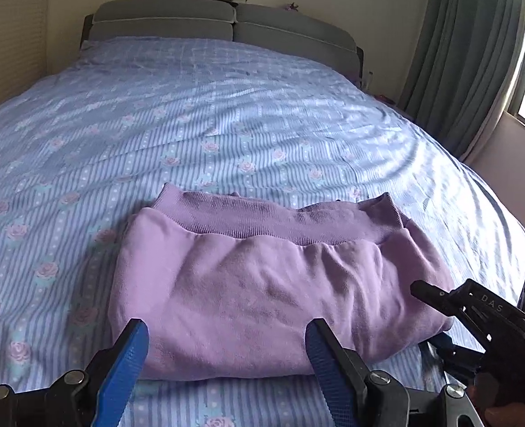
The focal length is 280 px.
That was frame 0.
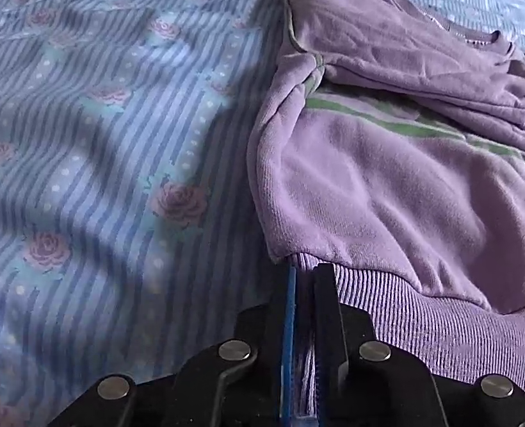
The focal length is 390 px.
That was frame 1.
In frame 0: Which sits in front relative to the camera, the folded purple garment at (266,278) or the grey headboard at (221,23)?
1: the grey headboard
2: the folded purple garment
2
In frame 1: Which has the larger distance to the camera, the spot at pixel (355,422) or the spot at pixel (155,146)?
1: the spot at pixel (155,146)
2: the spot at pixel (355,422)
1
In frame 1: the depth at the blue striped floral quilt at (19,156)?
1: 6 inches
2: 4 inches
1
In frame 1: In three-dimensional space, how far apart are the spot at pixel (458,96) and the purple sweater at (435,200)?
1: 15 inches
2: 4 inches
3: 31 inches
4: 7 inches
2
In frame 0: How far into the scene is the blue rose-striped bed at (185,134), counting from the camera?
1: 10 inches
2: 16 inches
2
